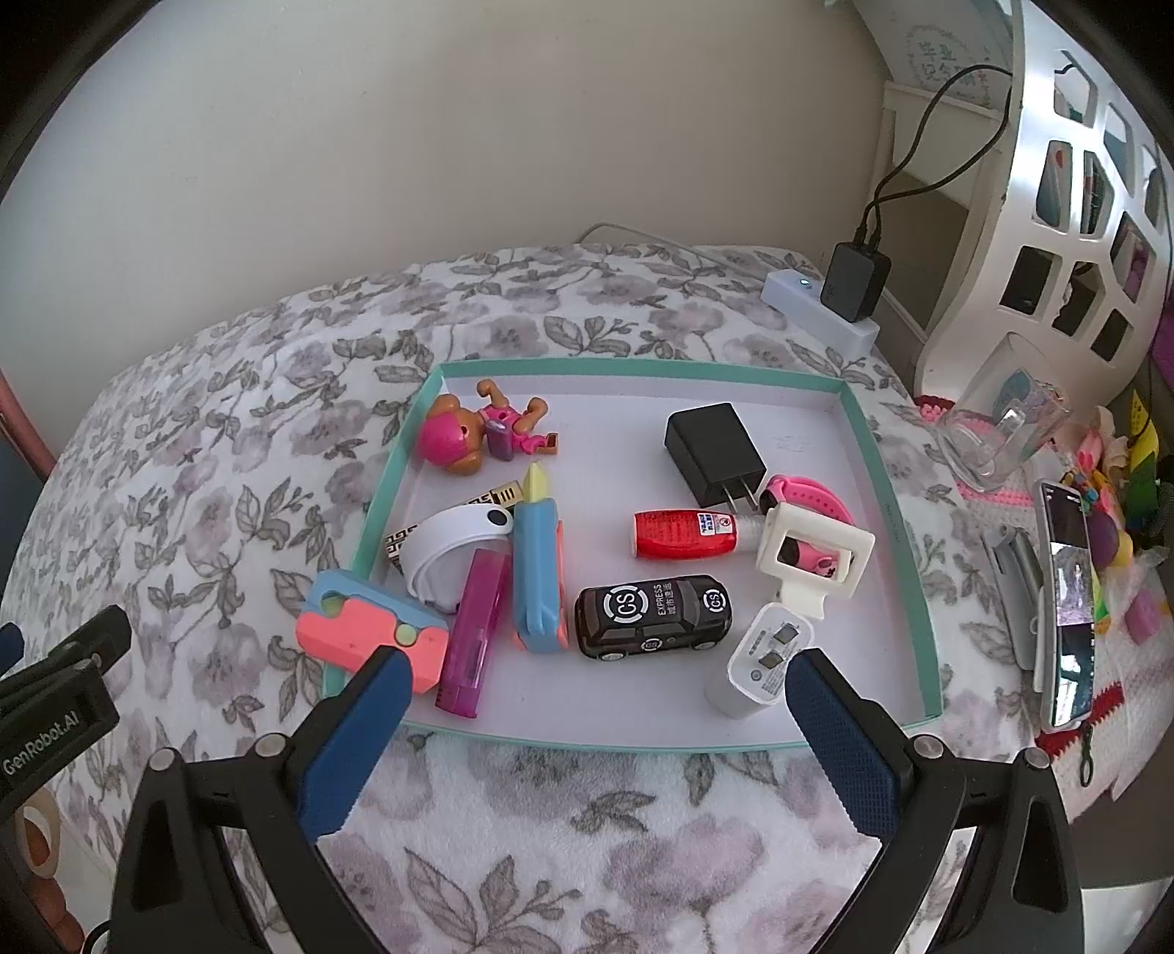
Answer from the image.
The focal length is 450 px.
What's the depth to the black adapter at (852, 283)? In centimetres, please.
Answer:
30 centimetres
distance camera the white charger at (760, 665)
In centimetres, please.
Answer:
16 centimetres
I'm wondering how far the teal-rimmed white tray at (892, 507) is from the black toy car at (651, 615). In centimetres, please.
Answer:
16 centimetres
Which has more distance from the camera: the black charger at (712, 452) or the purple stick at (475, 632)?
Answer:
the black charger
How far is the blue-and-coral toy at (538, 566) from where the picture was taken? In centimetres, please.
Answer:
19 centimetres
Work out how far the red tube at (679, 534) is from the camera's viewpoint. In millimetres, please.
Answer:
220 millimetres
